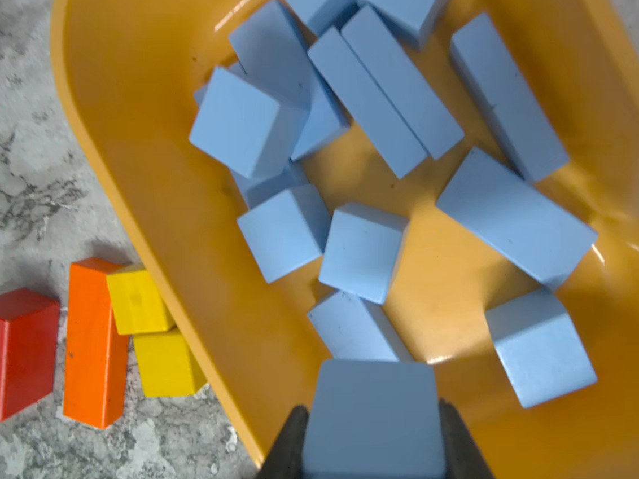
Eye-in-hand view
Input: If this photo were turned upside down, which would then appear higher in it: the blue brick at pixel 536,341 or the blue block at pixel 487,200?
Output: the blue brick
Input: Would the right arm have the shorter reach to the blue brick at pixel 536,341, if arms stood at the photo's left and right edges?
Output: yes
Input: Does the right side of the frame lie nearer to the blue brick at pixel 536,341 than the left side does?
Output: yes
